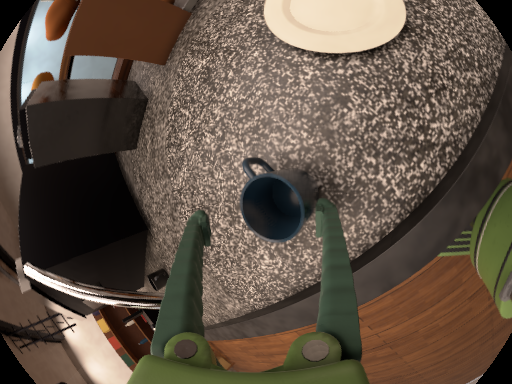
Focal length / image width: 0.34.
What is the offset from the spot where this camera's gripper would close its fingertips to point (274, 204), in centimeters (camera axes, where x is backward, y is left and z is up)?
(-7.1, -2.4, 1.4)

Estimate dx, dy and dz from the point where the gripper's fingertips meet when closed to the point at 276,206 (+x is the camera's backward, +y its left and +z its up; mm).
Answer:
(-73, -28, 11)

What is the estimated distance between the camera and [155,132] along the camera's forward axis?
49.5cm

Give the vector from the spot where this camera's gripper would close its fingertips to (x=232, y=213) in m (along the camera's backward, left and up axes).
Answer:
(-0.143, 0.059, -0.011)

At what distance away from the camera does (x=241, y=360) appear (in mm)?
3208

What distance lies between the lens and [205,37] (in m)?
0.310

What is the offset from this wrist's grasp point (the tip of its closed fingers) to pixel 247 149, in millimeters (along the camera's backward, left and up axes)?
(-88, 24, 114)

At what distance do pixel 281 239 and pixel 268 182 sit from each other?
9.8 centimetres

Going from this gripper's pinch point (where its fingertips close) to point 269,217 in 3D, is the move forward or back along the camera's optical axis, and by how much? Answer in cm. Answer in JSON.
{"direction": "forward", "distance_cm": 4.2}

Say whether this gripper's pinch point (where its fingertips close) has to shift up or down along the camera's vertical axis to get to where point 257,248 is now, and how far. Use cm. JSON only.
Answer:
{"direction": "down", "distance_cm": 8.4}

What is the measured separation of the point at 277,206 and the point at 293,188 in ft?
0.386

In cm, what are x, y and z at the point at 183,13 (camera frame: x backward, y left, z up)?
(-29.6, 21.7, 53.3)

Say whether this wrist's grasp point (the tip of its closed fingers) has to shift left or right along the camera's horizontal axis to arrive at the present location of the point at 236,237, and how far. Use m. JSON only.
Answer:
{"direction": "left", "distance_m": 0.052}

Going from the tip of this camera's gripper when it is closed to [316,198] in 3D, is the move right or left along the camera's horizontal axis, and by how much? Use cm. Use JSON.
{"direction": "right", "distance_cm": 7.9}

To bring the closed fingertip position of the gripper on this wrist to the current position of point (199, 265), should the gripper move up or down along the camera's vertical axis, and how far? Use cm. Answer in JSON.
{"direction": "down", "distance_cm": 2.3}

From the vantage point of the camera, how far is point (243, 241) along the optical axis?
1.232 feet

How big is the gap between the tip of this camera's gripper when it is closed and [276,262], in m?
0.158

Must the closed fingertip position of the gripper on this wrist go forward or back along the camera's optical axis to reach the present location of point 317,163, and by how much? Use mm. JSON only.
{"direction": "forward", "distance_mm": 25}

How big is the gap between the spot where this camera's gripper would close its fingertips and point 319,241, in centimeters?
12.2

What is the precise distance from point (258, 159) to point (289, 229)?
0.114 m
